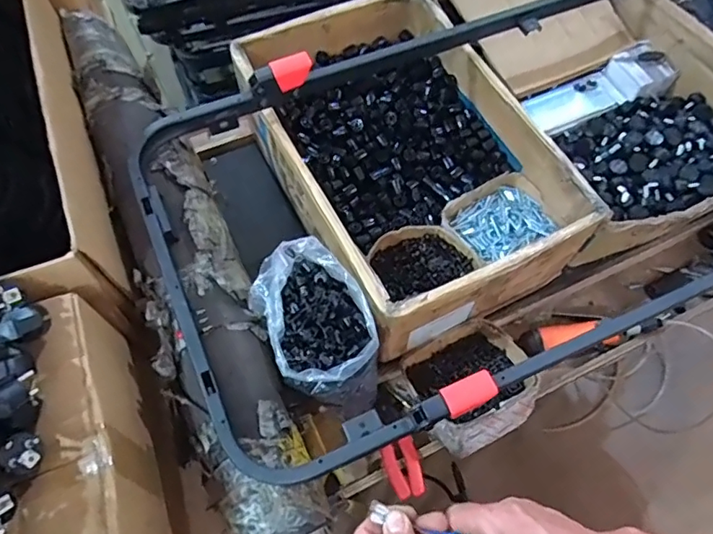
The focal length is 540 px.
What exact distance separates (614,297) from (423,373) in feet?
1.20

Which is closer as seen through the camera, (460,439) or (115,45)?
(460,439)

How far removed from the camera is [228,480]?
54.6 cm

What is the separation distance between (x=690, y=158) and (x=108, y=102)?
0.88 meters

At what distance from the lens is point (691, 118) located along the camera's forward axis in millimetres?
890

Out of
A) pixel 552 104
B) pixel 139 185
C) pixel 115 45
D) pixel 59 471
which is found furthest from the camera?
pixel 552 104

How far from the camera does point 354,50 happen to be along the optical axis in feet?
3.16

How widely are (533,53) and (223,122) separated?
1.833ft

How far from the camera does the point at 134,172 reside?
671 millimetres

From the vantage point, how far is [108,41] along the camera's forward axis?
846 millimetres

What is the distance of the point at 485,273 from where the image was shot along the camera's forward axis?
66.6 cm

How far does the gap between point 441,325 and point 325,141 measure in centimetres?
36.3

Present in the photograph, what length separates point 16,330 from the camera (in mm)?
494

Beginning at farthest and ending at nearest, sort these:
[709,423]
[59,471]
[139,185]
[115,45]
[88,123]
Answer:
1. [709,423]
2. [115,45]
3. [88,123]
4. [139,185]
5. [59,471]

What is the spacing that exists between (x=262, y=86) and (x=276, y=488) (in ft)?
1.64

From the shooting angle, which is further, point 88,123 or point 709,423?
point 709,423

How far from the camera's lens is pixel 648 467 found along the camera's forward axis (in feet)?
5.14

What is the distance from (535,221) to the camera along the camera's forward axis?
2.727ft

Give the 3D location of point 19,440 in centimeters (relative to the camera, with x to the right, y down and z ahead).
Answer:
(-30.2, 15.6, 48.2)

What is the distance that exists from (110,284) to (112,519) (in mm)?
259

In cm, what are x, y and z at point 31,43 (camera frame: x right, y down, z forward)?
(-41.8, -28.7, 69.1)

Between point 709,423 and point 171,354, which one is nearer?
point 171,354

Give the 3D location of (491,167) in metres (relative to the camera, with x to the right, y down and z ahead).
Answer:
(0.221, -0.163, 0.878)
